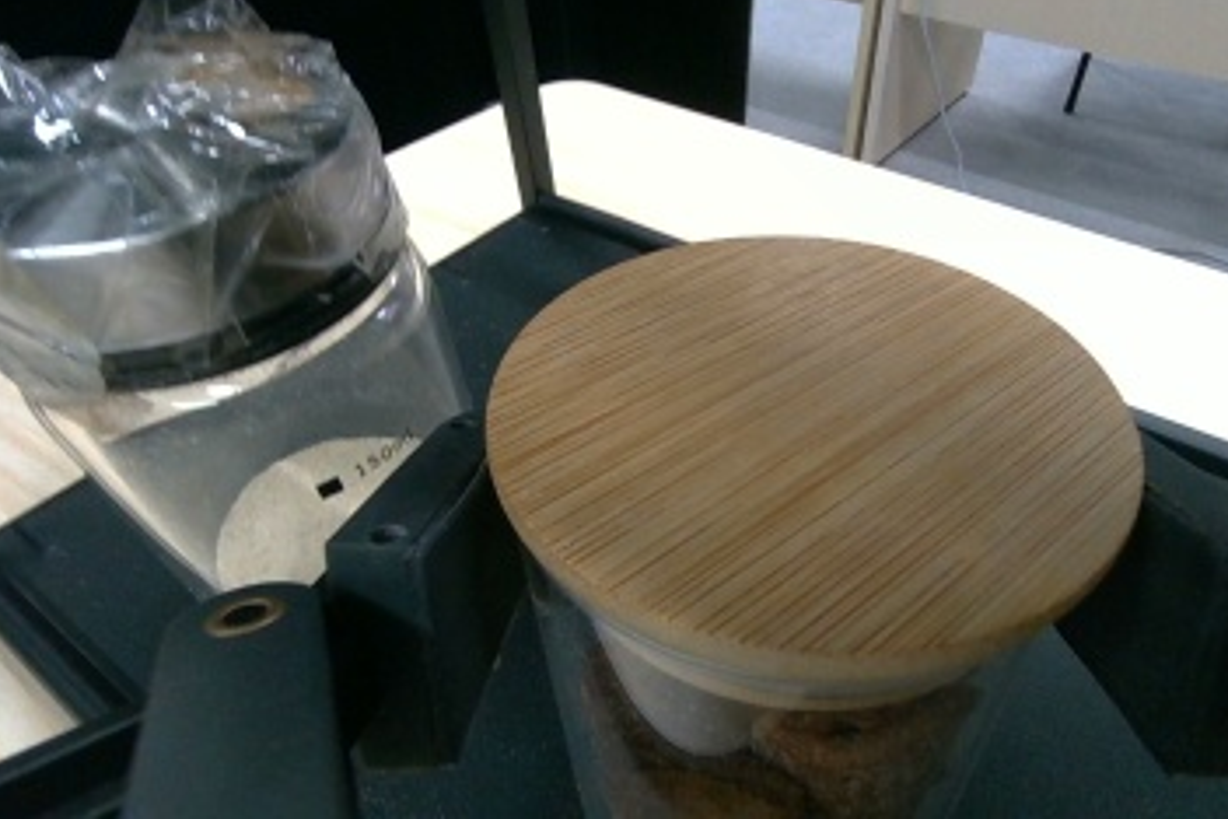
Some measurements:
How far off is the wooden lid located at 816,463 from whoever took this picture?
6.4 cm

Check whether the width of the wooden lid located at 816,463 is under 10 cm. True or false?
true

